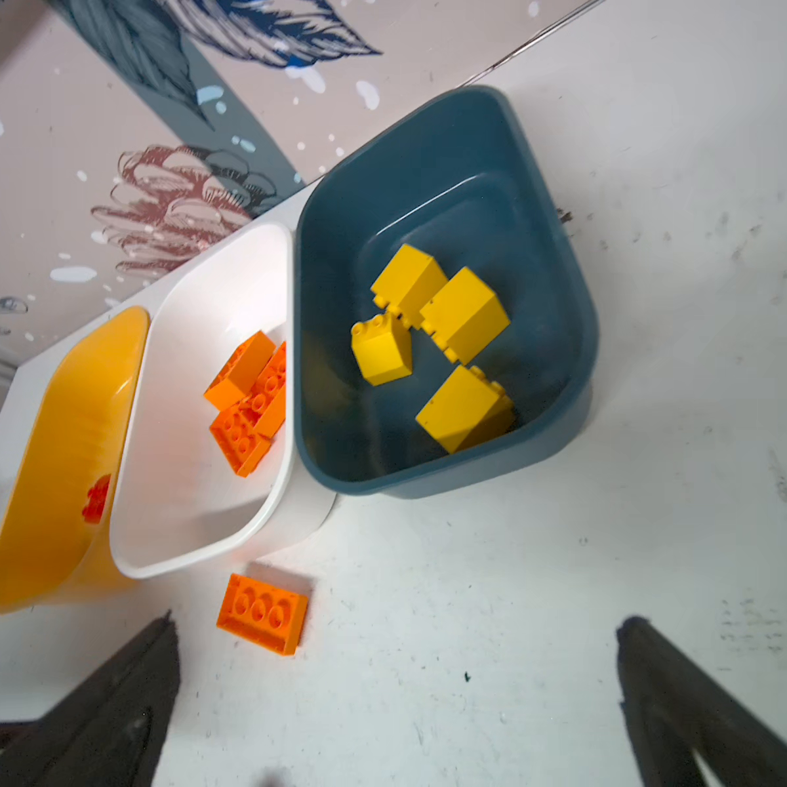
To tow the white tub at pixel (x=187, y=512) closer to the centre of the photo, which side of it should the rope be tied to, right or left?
right
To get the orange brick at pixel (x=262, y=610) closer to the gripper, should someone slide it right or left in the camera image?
right
